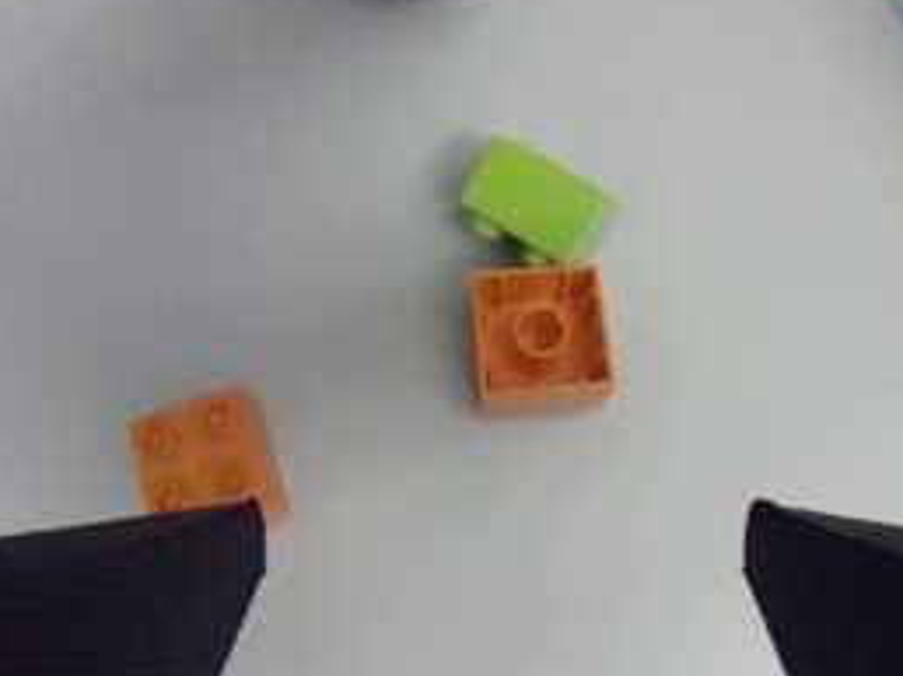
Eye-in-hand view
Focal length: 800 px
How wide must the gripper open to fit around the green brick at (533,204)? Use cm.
2.0
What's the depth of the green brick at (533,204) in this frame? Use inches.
7.6
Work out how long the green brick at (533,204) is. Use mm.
34
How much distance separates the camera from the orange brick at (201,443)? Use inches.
7.0
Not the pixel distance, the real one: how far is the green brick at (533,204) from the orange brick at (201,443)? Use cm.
9.9
